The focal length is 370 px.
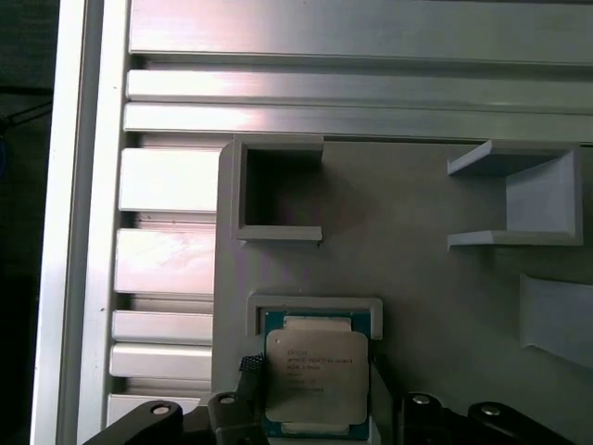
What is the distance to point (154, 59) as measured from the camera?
0.614 feet

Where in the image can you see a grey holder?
(315, 309)

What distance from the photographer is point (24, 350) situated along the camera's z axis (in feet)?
3.243

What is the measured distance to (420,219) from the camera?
0.170 meters

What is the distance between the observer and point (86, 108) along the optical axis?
184 millimetres

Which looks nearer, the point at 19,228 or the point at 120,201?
the point at 120,201

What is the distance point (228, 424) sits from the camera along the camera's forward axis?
0.095 metres

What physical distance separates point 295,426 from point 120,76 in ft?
0.604

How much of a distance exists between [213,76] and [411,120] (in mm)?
101

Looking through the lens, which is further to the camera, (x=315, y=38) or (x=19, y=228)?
(x=19, y=228)

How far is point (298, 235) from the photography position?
133mm

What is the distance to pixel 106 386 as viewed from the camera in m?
0.176

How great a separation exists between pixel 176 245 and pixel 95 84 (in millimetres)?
92

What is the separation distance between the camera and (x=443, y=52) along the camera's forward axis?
181mm

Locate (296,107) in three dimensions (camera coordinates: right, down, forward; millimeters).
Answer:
(1, -59, 182)

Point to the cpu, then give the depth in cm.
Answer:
(315, 372), 15.0 cm

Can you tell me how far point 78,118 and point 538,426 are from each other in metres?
0.222

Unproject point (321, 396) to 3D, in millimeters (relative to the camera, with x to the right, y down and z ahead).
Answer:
(11, 69, 149)
